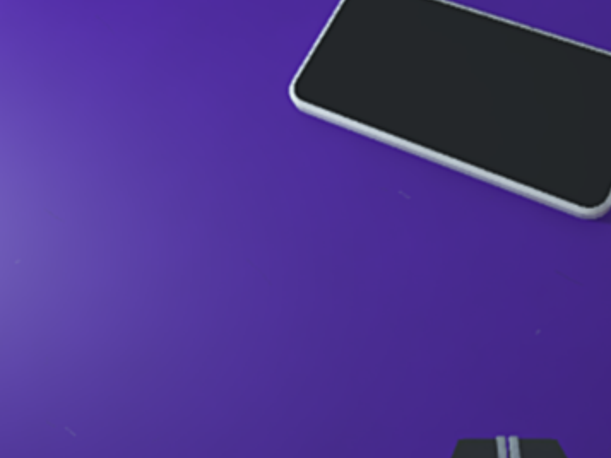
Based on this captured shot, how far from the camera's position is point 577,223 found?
0.301 m

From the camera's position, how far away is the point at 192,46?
39.1cm

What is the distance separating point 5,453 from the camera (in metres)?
0.346

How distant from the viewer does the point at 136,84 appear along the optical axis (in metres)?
0.393

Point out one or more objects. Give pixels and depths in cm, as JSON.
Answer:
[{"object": "phone", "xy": [480, 94], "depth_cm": 32.5}]
